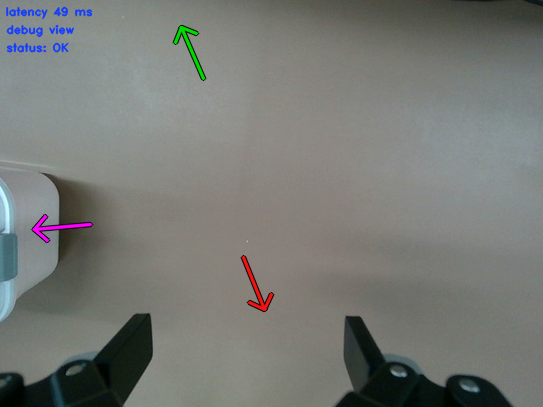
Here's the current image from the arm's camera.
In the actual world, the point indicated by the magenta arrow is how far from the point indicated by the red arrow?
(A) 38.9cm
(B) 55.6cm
A
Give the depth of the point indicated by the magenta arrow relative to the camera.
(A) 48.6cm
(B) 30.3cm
A
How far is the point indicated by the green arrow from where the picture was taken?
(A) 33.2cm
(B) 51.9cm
B
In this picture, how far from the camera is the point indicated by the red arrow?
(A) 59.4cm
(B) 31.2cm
A
